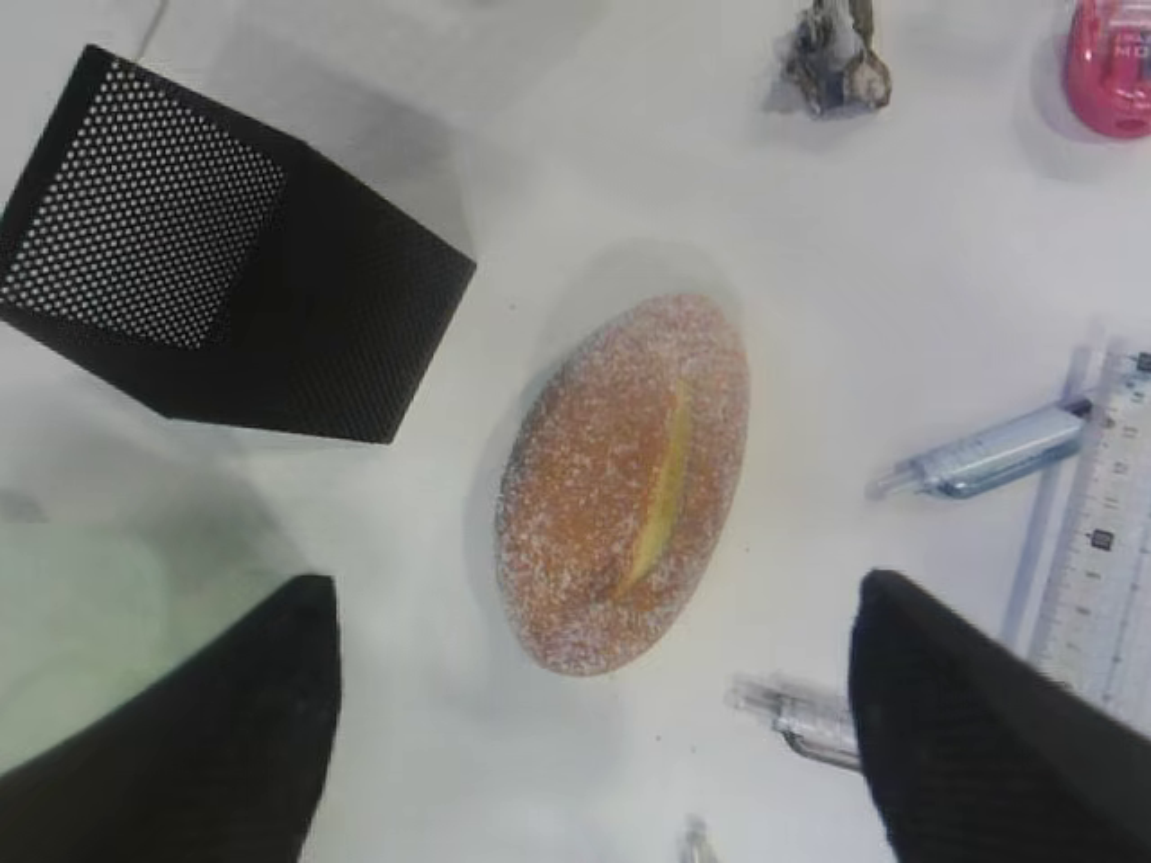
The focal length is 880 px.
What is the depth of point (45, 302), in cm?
22.5
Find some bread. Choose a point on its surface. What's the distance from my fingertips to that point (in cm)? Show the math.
Where the fingertips would meet: at (594, 634), depth ≈ 12.0 cm
Bread: at (621, 488), depth ≈ 22.4 cm
Ahead = object depth - fingertip depth = 22.4 - 12.0 = 10.4 cm
Right of the fingertips ≈ 0.9 cm
Down from the fingertips ≈ -1.0 cm
Total distance = sqrt(ahead^2 + right^2 + down^2) = sqrt(10.4^2 + 0.9^2 + (-1.0)^2) = 10.5 cm
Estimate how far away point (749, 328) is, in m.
0.283
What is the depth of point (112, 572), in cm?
32.5
